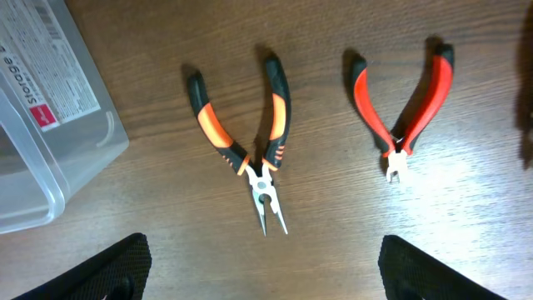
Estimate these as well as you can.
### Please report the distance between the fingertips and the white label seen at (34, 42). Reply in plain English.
Something like 196 millimetres.

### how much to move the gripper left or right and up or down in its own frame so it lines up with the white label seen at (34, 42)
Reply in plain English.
Move 148 millimetres left and 62 millimetres up.

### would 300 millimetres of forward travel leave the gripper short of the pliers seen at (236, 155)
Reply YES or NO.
NO.

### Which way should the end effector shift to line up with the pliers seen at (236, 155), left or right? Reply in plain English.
I'm going with left.

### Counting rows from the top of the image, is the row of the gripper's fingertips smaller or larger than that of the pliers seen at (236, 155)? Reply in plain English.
The row number is larger for the gripper's fingertips.

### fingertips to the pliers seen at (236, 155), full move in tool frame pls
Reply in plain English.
Go 24 millimetres left, 28 millimetres down and 133 millimetres forward.

